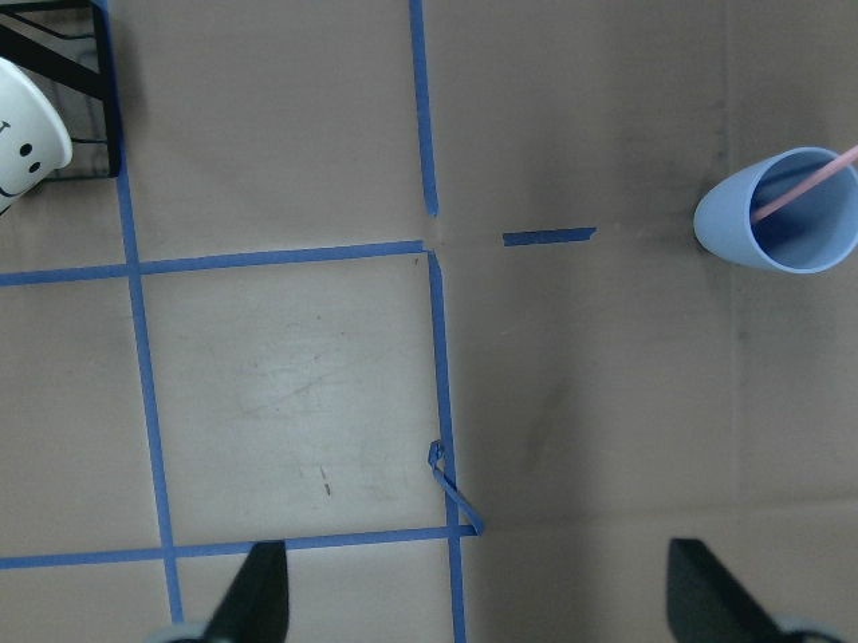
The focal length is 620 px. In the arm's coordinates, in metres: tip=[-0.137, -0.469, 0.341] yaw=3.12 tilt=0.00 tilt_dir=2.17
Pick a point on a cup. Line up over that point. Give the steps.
Cup: at (786, 212)
Going straight down, the gripper lands at: (447, 349)
Offset right in the picture ~ 0.250 m
Offset up in the picture ~ 0.106 m
Picture right, in the arm's axes = (cos(yaw), sin(yaw)) = (cos(3.12), sin(3.12)) = (-1.000, 0.022)
Picture up, in the arm's axes = (-sin(yaw), cos(yaw)) = (-0.022, -1.000)
Move = offset right * picture right + offset up * picture up = 0.250 * (-1.000, 0.022) + 0.106 * (-0.022, -1.000) = (-0.252, -0.100) m
New position = tip + move = (-0.137, -0.469) + (-0.252, -0.100) = (-0.389, -0.569) m
Distance to move = sqrt((-0.252)**2 + (-0.100)**2) = 0.271 m
Lined up before the move (within 0.02 m)? 0.271 >= 0.02, so no
